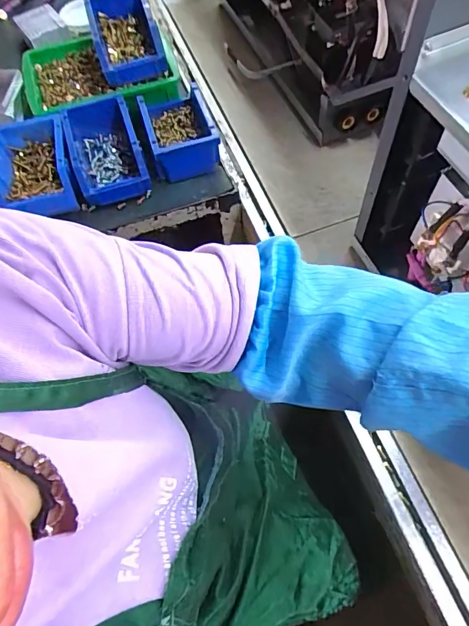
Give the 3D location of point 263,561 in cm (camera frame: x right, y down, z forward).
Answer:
(3.7, 31.4, 53.1)

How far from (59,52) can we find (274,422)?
2.454 ft

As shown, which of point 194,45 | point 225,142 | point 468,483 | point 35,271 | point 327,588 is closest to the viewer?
point 35,271

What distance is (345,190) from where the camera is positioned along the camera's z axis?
652 millimetres

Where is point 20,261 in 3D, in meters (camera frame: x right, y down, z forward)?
(-0.108, -0.026, 0.212)

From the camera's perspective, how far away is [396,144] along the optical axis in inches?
17.32

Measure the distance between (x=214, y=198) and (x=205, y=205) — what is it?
2.1 centimetres

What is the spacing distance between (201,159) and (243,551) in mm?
552

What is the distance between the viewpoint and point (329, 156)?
69.7 cm

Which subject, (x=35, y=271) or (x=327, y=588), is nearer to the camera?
(x=35, y=271)

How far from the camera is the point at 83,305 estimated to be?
23.1 cm

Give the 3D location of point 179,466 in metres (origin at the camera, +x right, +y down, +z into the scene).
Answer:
(-0.037, 0.103, 0.283)

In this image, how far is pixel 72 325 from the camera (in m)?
0.23

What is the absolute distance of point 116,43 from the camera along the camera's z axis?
69.1 cm

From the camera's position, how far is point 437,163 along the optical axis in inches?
17.65

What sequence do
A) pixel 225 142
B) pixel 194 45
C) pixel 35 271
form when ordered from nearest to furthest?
pixel 35 271 < pixel 225 142 < pixel 194 45

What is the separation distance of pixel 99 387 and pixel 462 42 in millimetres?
431

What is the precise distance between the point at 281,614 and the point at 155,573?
0.34 metres

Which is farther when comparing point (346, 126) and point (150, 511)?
point (346, 126)

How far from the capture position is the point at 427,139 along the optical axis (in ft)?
1.36

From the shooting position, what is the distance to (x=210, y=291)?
0.26 meters

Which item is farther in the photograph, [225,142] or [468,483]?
[225,142]
